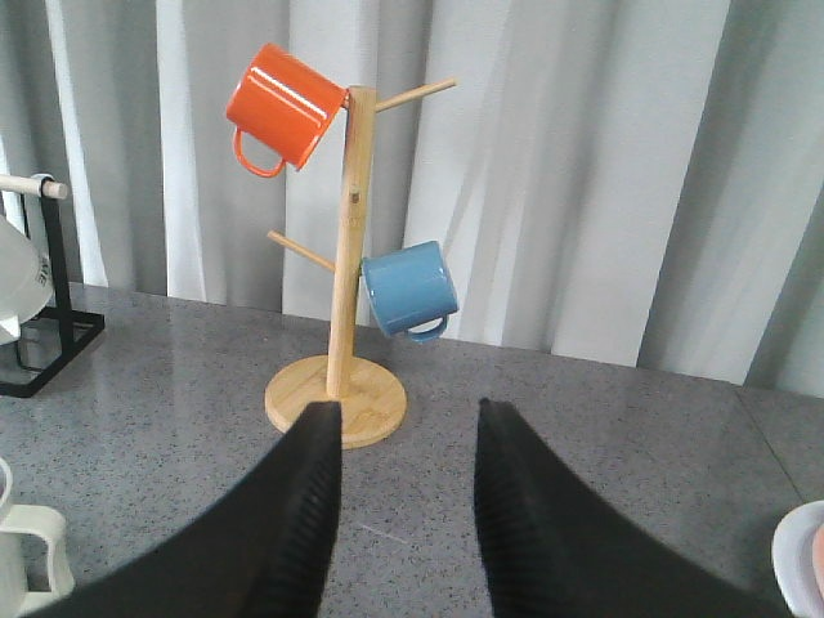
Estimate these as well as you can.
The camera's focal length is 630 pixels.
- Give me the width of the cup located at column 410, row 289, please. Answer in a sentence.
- The true width of the cup located at column 410, row 289 is 72 millimetres.
